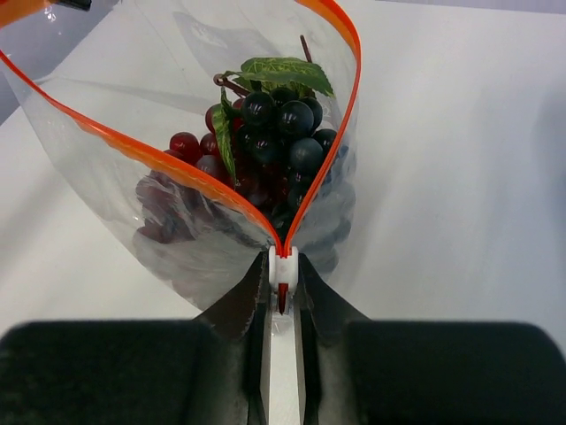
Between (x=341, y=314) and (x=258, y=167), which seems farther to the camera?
(x=258, y=167)

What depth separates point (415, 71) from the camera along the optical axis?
39.4 cm

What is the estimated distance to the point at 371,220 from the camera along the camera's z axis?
1.062ft

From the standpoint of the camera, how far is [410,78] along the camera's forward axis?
0.391 meters

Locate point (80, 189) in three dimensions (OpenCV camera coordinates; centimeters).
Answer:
(-26.3, -3.5, 43.8)

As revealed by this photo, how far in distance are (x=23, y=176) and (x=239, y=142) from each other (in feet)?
1.478

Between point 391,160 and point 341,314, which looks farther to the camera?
point 391,160

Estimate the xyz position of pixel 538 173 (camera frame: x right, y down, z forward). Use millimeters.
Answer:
(225, -39, 306)

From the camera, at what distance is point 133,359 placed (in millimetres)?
32

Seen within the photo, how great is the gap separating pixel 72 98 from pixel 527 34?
0.623m

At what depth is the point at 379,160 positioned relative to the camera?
35.1 cm

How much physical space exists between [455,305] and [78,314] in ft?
1.184

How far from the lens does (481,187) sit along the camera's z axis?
31.3 centimetres

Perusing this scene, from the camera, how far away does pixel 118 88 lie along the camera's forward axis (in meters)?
0.519

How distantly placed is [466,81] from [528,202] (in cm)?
15.4

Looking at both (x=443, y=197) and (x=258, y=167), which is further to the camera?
(x=443, y=197)

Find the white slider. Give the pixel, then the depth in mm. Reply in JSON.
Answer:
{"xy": [283, 264], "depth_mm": 116}

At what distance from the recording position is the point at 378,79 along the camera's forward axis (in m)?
0.402
